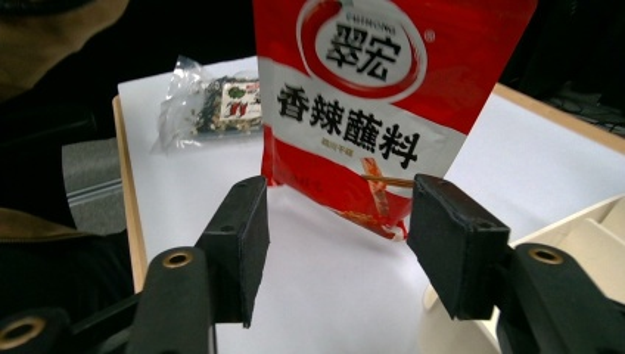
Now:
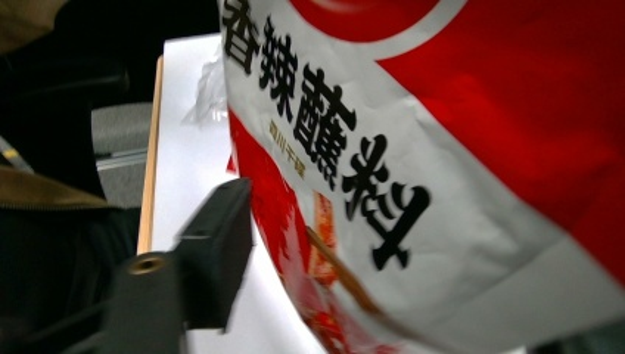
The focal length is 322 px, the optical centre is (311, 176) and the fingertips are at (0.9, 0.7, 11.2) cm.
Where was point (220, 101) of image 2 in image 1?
[181, 131]
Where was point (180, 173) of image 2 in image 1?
[156, 194]
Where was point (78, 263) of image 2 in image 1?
[77, 282]
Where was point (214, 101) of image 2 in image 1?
[176, 132]
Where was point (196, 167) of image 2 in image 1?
[168, 187]
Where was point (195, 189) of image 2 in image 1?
[171, 204]
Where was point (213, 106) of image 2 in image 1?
[175, 137]
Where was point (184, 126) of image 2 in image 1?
[153, 155]
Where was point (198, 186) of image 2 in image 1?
[174, 202]
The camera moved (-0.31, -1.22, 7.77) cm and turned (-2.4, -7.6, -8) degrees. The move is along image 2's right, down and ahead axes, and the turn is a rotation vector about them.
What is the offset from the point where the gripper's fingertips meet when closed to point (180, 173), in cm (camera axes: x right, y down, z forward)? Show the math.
Same point in image 1: (156, 194)
Lens distortion: small
With the camera's turn undone = (156, 194) rotated by (2.4, 7.6, 8) degrees = (206, 162)
Parallax in x = 206 - 180 = 26 px
Pixels from centre = 206 - 311 = -105 px
Depth = (focal length * move right - pixels from centre * move ahead) / parallax = (322 * (-0.31) - (-105) * 7.77) / 26 = (-99.82 - (-815.85)) / 26 = 716.03 / 26 = 27.5 cm
Right of the camera = (x - centre x) * depth / focal length = (180 - 311) * 27.5 / 322 = -11.2 cm
Down from the camera = (y - centre y) * depth / focal length = (173 - 176) * 27.5 / 322 = -0.3 cm
From the fingertips = (right, down, depth) - fingertips = (-11.2, -0.3, 27.5) - (0.9, 0.7, 11.2) = (-12.1, -1.0, 16.3) cm
Between the fingers? no
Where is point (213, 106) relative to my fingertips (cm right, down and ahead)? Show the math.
Same point in image 1: (175, 137)
Lens distortion: small
With the camera's turn undone = (175, 137) rotated by (2.4, 7.6, 8) degrees = (229, 110)
Parallax in x = 229 - 213 = 16 px
Pixels from centre = 229 - 311 = -82 px
Depth = (focal length * move right - pixels from centre * move ahead) / parallax = (322 * (-0.31) - (-82) * 7.77) / 16 = (-99.82 - (-637.14)) / 16 = 537.32 / 16 = 33.6 cm
Right of the camera ≈ -10.4 cm
Down from the camera ≈ -7.3 cm
From the fingertips = (right, down, depth) - fingertips = (-10.4, -7.3, 33.6) - (0.9, 0.7, 11.2) = (-11.3, -8.0, 22.4) cm
Between the fingers? no
